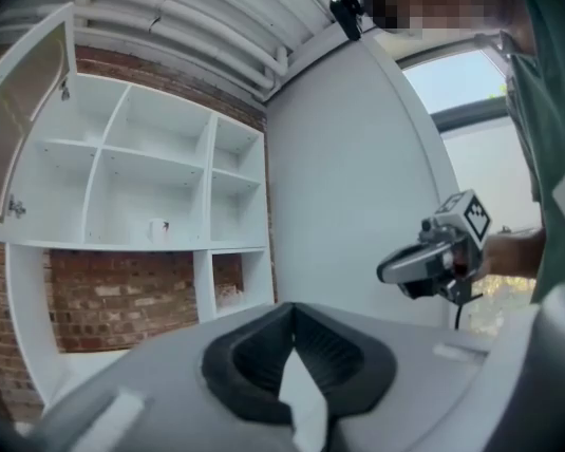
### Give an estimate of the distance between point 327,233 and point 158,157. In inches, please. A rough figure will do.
34 in.

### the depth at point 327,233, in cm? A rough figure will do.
89 cm.

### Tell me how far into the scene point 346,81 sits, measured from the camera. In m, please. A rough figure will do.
0.80 m.

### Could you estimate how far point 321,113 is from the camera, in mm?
936 mm.

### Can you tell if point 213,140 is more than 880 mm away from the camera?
No.

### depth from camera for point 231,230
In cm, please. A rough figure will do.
89 cm.

